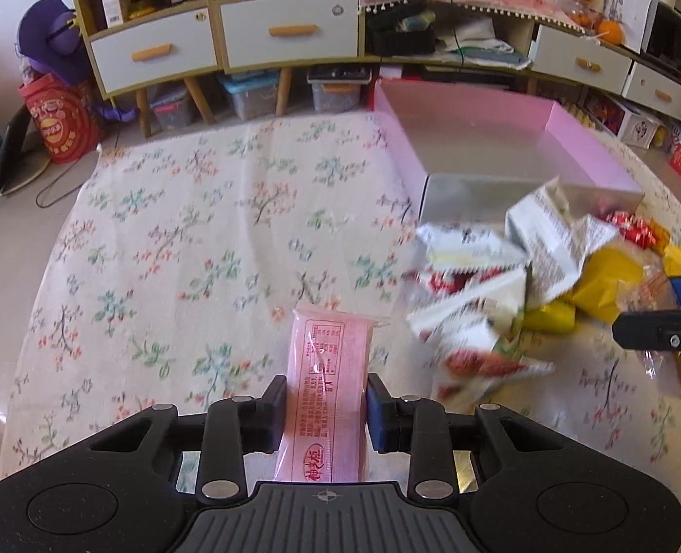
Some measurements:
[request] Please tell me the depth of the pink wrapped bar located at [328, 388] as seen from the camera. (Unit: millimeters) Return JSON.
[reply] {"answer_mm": 131}
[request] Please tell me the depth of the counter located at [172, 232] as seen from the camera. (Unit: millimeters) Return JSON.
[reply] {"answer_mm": 290}
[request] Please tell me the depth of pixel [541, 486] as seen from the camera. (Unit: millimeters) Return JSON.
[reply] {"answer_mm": 54}
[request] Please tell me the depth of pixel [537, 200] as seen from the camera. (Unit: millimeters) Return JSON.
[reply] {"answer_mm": 207}
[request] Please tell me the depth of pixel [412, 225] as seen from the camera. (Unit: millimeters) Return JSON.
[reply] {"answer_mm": 292}
